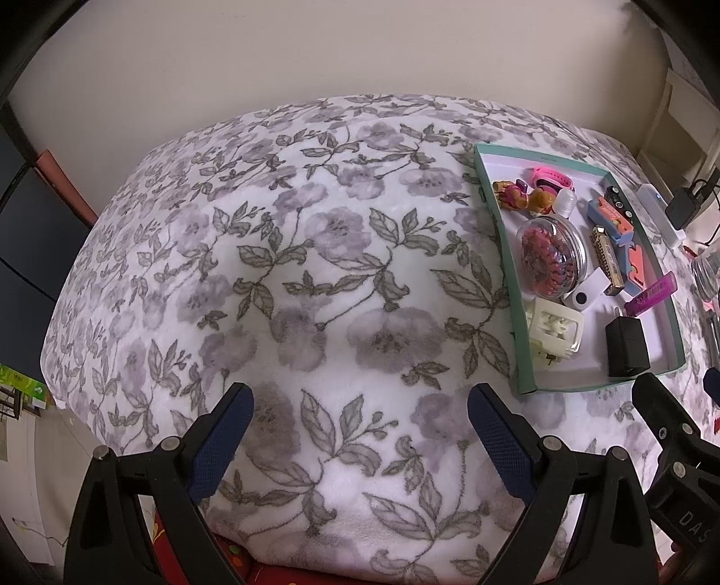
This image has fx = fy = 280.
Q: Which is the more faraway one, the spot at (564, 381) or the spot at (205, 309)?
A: the spot at (205, 309)
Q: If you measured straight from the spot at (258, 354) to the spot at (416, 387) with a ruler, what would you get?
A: 140mm
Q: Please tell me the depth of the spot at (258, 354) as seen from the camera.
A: 236mm
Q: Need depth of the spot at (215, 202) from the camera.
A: 328mm
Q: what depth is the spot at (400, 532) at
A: 156mm
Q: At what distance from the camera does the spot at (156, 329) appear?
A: 267mm
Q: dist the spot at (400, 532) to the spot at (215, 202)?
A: 427mm
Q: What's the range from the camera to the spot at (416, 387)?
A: 207mm
